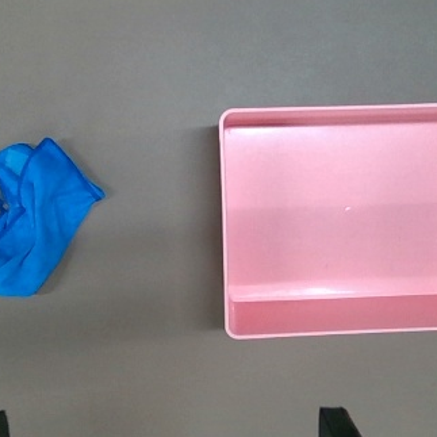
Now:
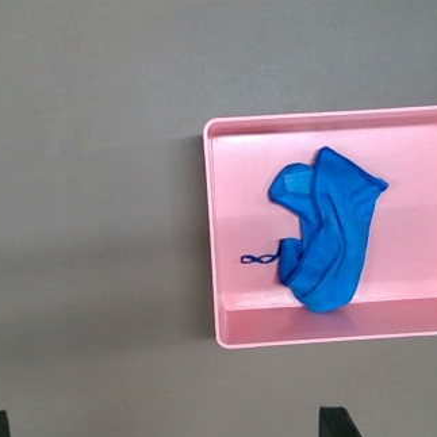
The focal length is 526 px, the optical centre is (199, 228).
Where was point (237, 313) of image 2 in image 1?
[245, 304]
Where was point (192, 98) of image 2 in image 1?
[206, 88]
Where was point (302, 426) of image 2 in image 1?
[305, 418]
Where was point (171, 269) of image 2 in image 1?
[179, 259]
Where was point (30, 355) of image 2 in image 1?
[36, 341]
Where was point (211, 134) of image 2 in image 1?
[226, 125]
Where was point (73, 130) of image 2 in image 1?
[86, 117]
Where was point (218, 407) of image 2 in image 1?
[222, 398]
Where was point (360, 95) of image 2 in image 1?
[373, 90]
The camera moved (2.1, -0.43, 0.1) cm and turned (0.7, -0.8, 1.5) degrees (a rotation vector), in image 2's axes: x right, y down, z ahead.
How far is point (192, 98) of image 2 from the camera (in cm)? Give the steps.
In image 1: (206, 88)
Lens distortion: small
Corrected for the turn = (206, 88) rotated by (-0.7, 0.8, -1.5) degrees = (210, 95)
Parallax in x = 210 - 192 = 18 px
Pixels from centre = 210 - 199 = 11 px
Depth = (focal length * move right - pixels from centre * move ahead) / parallax = (526 * 2.1 - 11 * 0.1) / 18 = (1104.6 - 1.1) / 18 = 1103.5 / 18 = 61.3 cm
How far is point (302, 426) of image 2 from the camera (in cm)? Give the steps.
In image 1: (305, 418)
Lens distortion: small
Corrected for the turn = (305, 418) rotated by (-0.7, 0.8, -1.5) degrees = (318, 423)
Parallax in x = 318 - 302 = 16 px
Pixels from centre = 318 - 199 = 119 px
Depth = (focal length * move right - pixels from centre * move ahead) / parallax = (526 * 2.1 - 119 * 0.1) / 16 = (1104.6 - 11.9) / 16 = 1092.7 / 16 = 68.3 cm
